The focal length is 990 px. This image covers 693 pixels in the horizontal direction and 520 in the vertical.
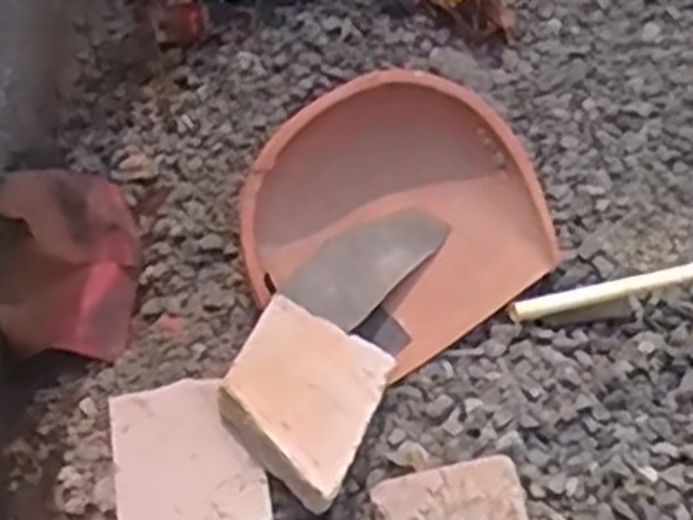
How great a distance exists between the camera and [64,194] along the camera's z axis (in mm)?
1405

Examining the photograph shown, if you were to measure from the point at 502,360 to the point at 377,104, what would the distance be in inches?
15.57

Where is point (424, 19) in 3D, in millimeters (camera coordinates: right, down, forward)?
(123, -381, 1571)

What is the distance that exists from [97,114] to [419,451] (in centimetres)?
82.5

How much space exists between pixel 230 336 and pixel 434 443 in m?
0.329

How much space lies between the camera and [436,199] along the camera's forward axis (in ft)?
4.731

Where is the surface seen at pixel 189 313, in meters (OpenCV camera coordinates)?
(-0.228, 0.078, 1.436)

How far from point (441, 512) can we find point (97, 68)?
3.294 feet

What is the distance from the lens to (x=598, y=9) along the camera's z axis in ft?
5.304

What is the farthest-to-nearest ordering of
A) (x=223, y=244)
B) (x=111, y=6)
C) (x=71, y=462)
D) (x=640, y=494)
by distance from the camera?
(x=111, y=6)
(x=223, y=244)
(x=71, y=462)
(x=640, y=494)

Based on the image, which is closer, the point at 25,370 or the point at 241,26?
the point at 25,370

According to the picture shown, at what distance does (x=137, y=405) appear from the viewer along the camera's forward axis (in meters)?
1.273

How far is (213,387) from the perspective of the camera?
1283mm

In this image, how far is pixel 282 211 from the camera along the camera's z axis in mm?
1412

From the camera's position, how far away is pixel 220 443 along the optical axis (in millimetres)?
1247

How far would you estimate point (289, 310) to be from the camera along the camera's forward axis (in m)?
1.323

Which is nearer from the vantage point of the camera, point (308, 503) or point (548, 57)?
point (308, 503)

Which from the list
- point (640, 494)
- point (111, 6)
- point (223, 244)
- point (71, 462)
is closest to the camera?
point (640, 494)

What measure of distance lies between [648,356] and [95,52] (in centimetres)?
108.4

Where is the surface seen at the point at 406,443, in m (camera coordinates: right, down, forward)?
(0.081, 0.246, 1.323)

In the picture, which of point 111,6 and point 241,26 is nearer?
point 241,26

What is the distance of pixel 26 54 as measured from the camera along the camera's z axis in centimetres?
157.4

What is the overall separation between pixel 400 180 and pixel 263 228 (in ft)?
0.701
